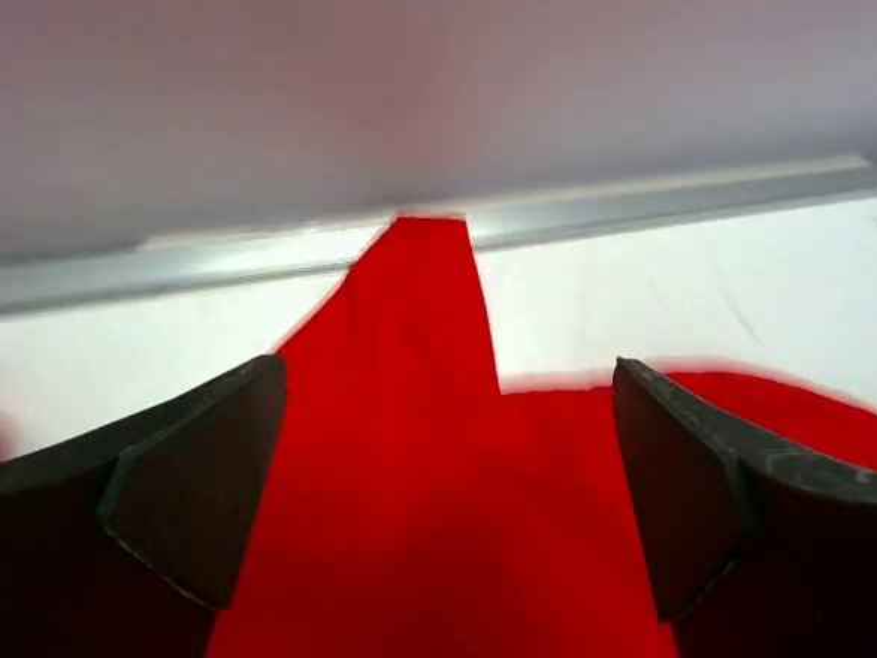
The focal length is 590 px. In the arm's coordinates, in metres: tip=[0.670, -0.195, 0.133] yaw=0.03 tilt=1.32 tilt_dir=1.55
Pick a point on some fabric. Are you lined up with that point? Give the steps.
Fabric: at (445, 515)
Where the gripper would land if lowered straight down: (402, 453)
Error right in the picture ≈ 0.020 m
Error up in the picture ≈ -0.025 m
Picture right, in the arm's axes = (cos(yaw), sin(yaw)) = (cos(0.03), sin(0.03)) = (1.000, 0.030)
Picture up, in the arm's axes = (-sin(yaw), cos(yaw)) = (-0.030, 1.000)
Move = error right · picture right + error up · picture up = 0.020 · (1.000, 0.030) + (-0.025) · (-0.030, 1.000) = (0.021, -0.024) m
Goal = tip + move = (0.670, -0.195) + (0.021, -0.024) = (0.691, -0.219) m
Length of the move = √(0.021² + (-0.024)²) = 0.032 m
Lined up (within 0.02 m)? 0.032 ≥ 0.02, so no
